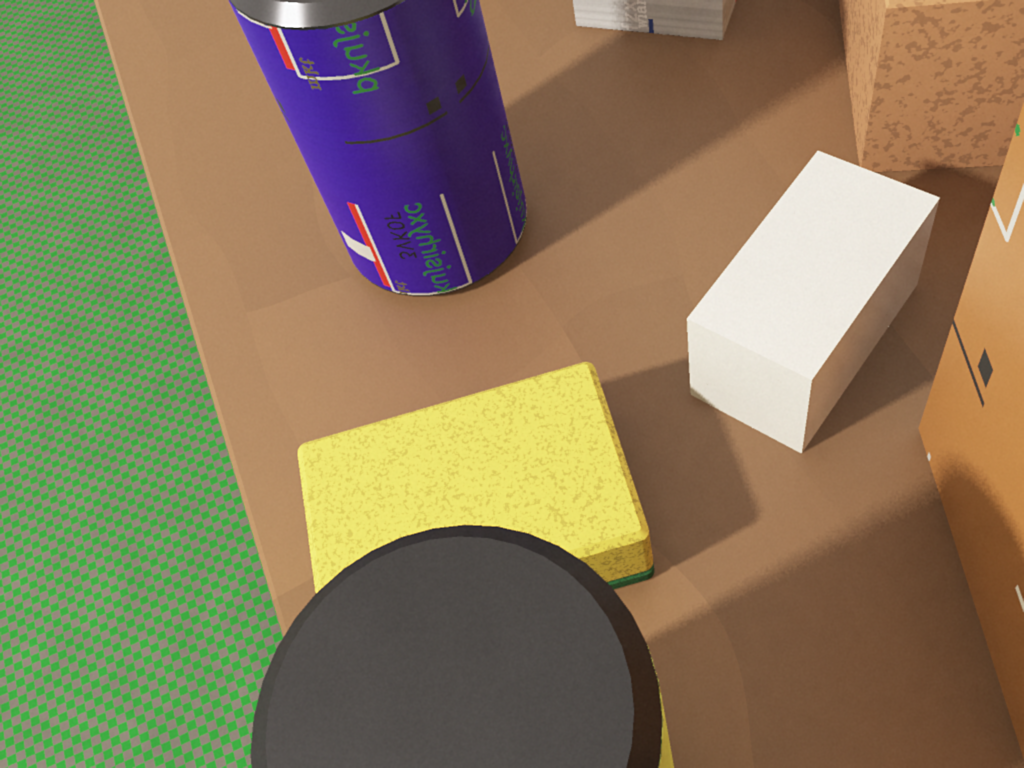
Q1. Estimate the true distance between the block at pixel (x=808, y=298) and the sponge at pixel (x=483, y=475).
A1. The block at pixel (x=808, y=298) and the sponge at pixel (x=483, y=475) are 102 mm apart.

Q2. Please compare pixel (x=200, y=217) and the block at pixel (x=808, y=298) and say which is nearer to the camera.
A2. Measured from the camera, the closer of pixel (x=200, y=217) and the block at pixel (x=808, y=298) is the block at pixel (x=808, y=298).

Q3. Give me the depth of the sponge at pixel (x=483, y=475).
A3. The sponge at pixel (x=483, y=475) is at a depth of 286 mm.

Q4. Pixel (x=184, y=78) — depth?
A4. From the viewpoint of this photo, pixel (x=184, y=78) is 447 mm away.

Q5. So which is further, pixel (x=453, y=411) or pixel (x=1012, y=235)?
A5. Ranking pixel (x=453, y=411) and pixel (x=1012, y=235) by depth, the farther comes out as pixel (x=453, y=411).

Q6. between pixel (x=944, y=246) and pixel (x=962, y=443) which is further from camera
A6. Out of pixel (x=944, y=246) and pixel (x=962, y=443), the one further from the camera is pixel (x=944, y=246).

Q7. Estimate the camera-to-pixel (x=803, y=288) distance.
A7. Pixel (x=803, y=288) appears at a camera distance of 288 mm.

